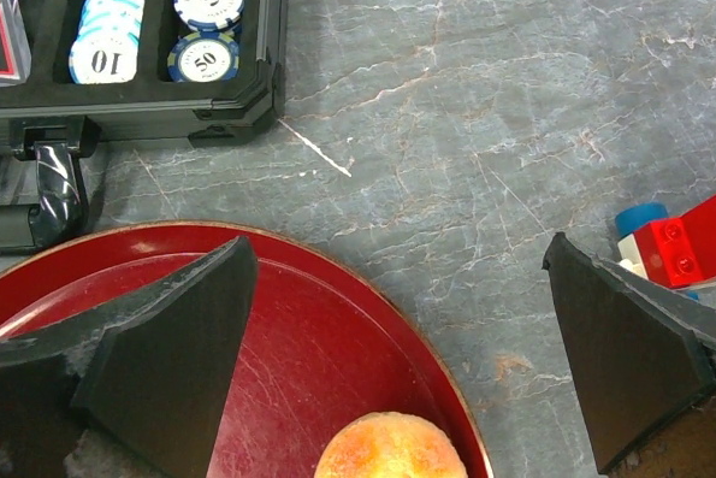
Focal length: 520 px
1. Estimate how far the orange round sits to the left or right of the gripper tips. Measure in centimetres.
0.5 cm to the left.
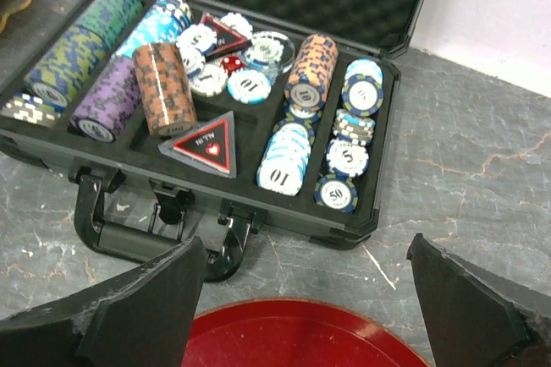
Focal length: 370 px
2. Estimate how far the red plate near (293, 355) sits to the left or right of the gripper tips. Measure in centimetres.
1.3 cm to the left.
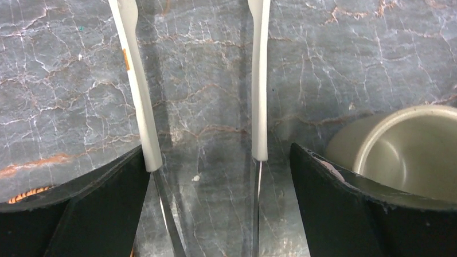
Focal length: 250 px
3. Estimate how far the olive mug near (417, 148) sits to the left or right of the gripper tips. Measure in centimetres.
10.7 cm to the right.
